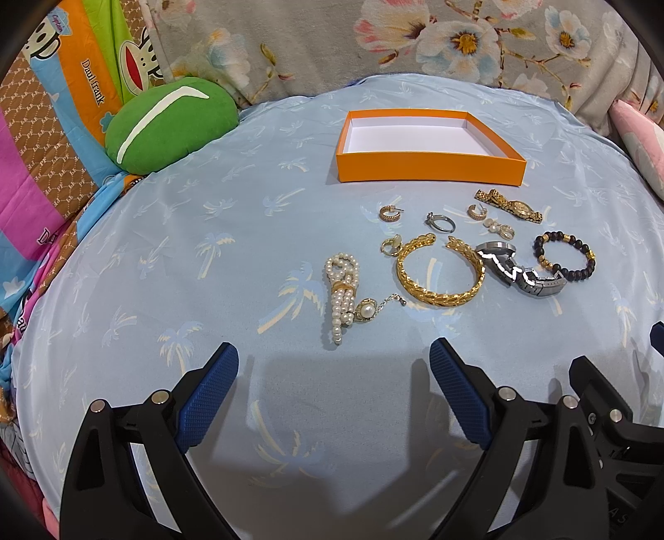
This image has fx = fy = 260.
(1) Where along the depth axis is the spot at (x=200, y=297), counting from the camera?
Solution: Its depth is about 175 mm.
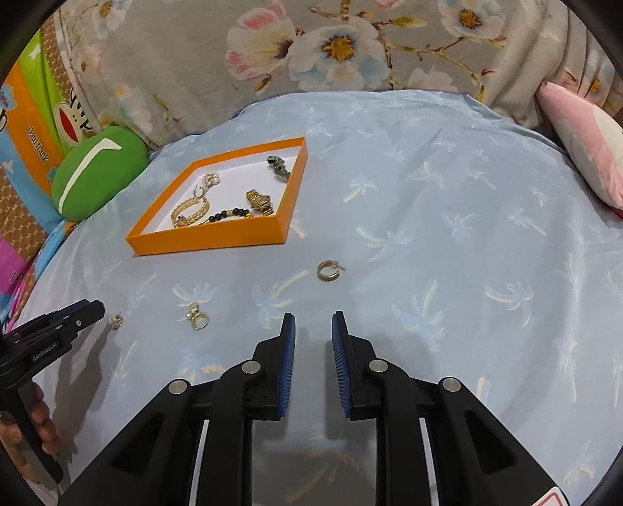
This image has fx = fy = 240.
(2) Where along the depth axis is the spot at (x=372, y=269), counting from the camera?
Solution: Its depth is about 181 mm.
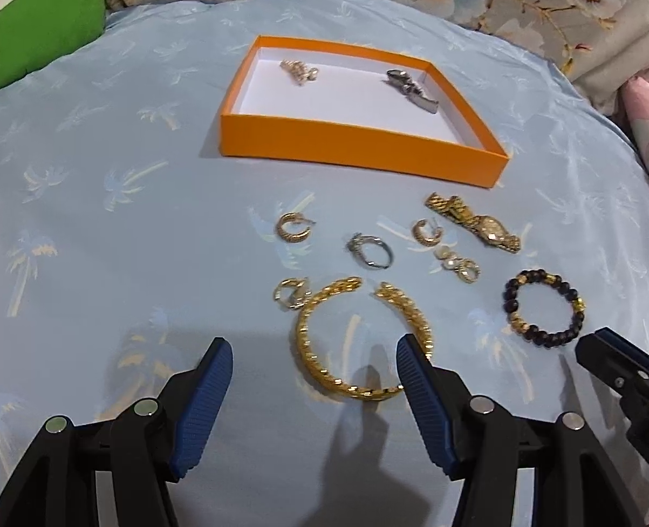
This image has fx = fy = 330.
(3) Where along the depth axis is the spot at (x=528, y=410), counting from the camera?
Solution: Its depth is about 132 mm.
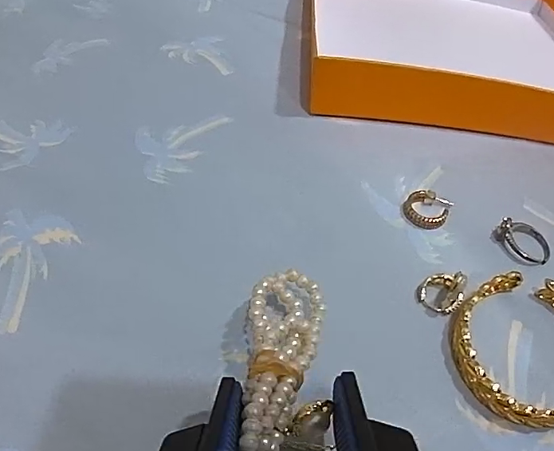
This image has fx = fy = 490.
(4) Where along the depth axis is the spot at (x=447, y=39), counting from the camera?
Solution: Its depth is about 307 mm.
